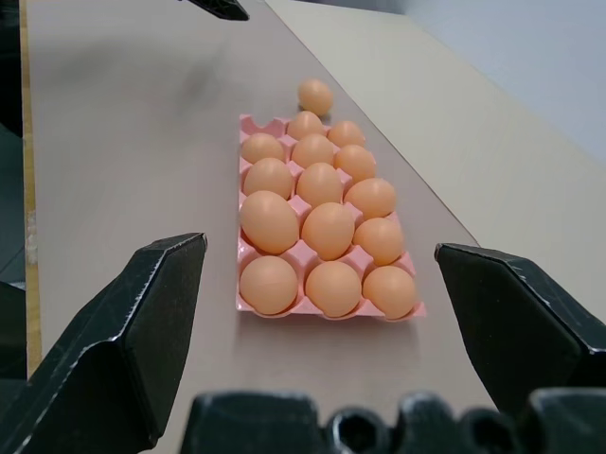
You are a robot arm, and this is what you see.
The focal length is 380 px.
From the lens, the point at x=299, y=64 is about 57 centimeters away.
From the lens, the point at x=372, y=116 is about 51 centimeters away.
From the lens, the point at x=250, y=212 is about 27 centimeters away.
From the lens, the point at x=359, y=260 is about 28 centimeters away.
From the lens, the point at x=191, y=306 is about 9 centimeters away.
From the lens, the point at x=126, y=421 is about 6 centimeters away.
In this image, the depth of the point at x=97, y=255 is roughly 27 centimeters.
